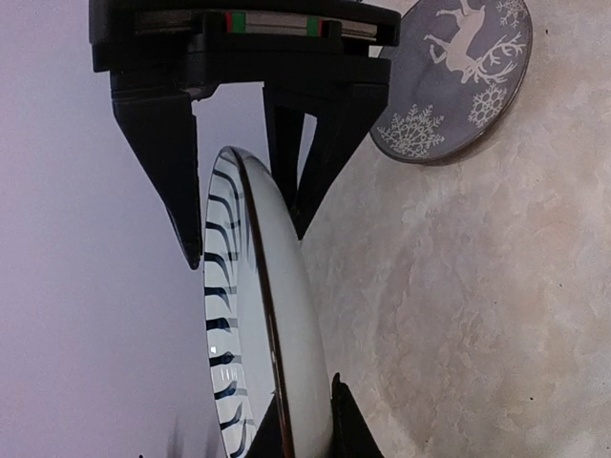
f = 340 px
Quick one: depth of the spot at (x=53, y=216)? 353 millimetres
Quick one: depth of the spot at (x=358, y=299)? 346 millimetres
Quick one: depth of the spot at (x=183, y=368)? 430 millimetres
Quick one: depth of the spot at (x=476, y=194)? 243 millimetres
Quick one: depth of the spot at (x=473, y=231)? 240 millimetres
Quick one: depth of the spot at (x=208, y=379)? 446 millimetres
